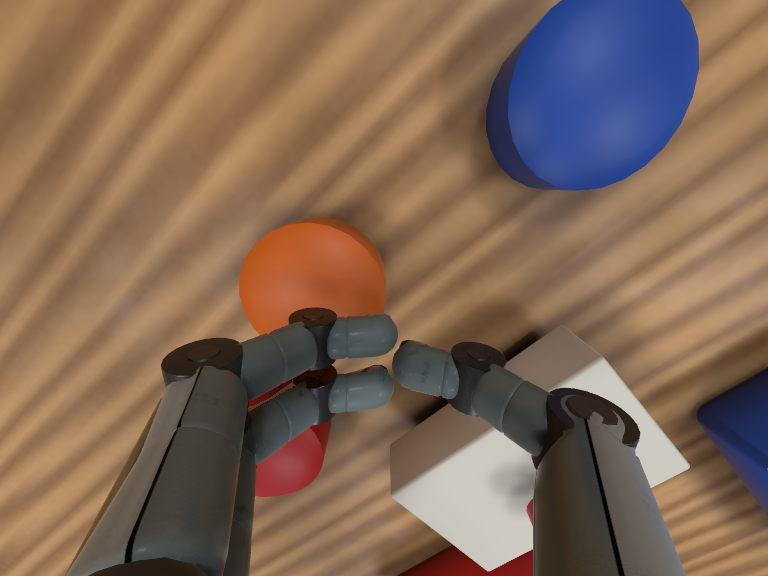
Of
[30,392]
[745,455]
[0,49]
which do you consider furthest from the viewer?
[30,392]

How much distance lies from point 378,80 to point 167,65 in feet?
0.331

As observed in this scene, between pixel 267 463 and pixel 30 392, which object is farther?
pixel 30 392

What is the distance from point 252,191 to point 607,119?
6.47 inches

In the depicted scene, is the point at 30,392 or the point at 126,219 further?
the point at 30,392

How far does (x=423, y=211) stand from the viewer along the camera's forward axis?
15.9cm

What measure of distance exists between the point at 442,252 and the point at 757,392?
0.219 metres

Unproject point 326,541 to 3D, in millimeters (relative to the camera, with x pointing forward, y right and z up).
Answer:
(250, -50, -219)

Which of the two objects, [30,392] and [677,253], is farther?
[30,392]

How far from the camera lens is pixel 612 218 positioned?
160mm

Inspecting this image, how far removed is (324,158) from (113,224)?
12.6cm

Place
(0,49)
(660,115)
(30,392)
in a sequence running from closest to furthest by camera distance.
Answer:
(660,115) < (0,49) < (30,392)

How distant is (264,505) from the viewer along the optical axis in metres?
0.236

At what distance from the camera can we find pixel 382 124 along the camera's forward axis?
0.477ft

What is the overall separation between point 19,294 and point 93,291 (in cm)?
4.6

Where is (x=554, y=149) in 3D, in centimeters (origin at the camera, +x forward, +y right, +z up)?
(11.7, 6.9, 5.6)

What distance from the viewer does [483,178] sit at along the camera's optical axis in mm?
153

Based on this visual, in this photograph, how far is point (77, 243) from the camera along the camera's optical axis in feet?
0.547

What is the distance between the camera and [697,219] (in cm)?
15.9

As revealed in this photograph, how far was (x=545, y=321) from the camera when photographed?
180 mm

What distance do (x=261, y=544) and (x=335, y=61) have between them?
1.181 ft

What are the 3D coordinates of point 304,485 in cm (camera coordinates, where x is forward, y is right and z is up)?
(18.6, -5.1, -12.7)

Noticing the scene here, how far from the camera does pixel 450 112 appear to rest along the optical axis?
0.144 m
